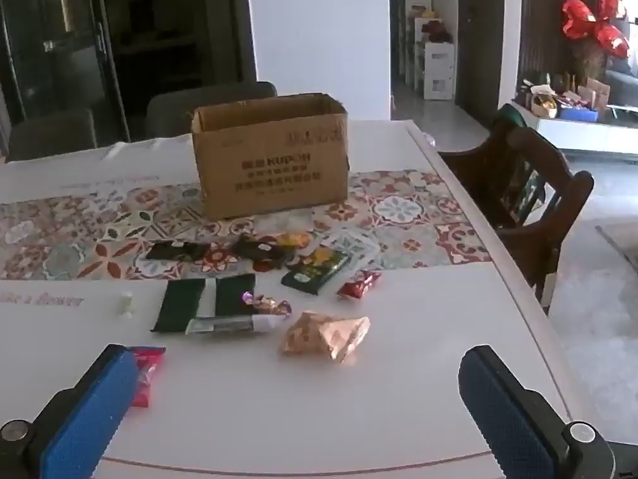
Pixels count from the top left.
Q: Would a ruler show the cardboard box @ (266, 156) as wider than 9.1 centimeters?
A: Yes
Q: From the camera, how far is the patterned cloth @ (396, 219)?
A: 59.5 centimeters
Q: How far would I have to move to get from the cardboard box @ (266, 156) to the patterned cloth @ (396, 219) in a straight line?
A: 22.1 centimeters
